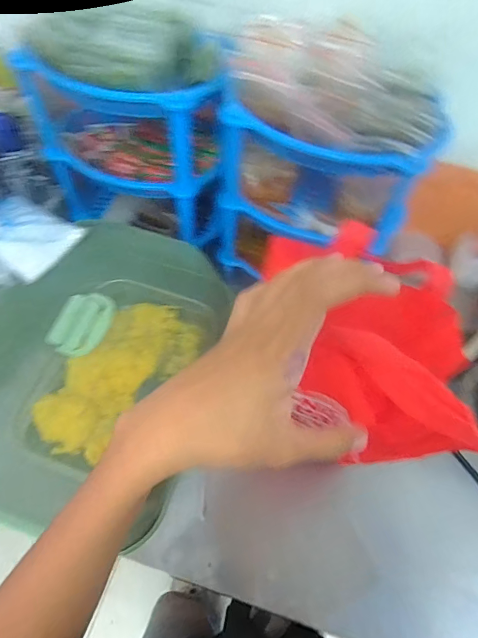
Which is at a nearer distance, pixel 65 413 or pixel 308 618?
pixel 308 618

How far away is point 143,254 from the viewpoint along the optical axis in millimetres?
662

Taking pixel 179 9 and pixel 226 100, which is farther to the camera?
pixel 179 9

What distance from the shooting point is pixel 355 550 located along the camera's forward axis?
0.531m

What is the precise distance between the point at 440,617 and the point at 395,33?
73.7 cm

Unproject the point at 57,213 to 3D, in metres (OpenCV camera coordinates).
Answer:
(-0.324, -0.188, 0.714)

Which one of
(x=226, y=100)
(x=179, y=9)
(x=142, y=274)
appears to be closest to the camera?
(x=226, y=100)

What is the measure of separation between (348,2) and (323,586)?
744 mm

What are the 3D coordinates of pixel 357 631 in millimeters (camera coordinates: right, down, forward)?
(143, 376, 483)

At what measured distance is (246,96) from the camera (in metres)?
0.471

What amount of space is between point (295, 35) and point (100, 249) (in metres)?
0.399

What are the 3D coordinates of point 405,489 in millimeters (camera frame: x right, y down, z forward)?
(236, 241, 567)

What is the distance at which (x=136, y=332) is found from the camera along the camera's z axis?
25.04 inches

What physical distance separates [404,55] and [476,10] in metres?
0.085

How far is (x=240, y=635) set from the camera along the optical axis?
498mm

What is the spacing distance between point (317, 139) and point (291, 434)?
37.0 centimetres

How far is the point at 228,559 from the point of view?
51.9cm

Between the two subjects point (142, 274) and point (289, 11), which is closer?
point (289, 11)

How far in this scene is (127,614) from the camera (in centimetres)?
108.4

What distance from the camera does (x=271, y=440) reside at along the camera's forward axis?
0.697 feet

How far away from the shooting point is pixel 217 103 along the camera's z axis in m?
0.493

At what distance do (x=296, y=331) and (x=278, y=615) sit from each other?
461 millimetres

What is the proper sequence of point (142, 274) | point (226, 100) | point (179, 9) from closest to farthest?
point (226, 100)
point (179, 9)
point (142, 274)
